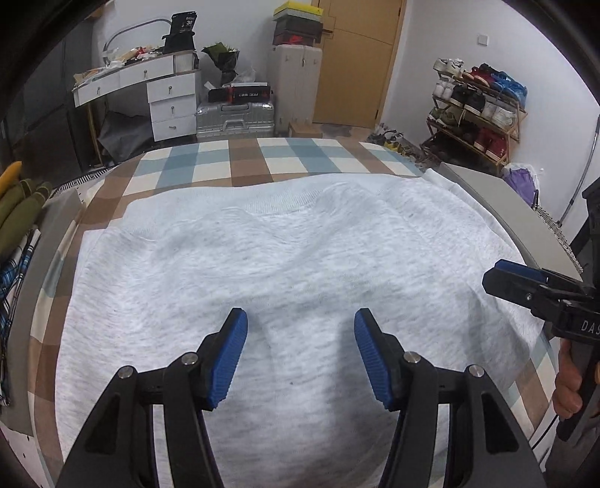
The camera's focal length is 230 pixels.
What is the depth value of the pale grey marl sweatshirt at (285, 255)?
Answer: Its depth is about 17.0cm.
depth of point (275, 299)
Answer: It's about 14.0cm away.
